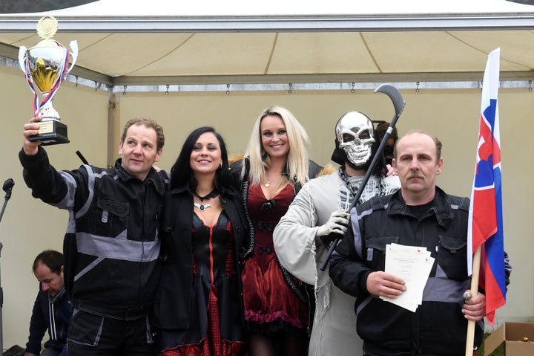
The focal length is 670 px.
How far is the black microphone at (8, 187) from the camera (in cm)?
344.9
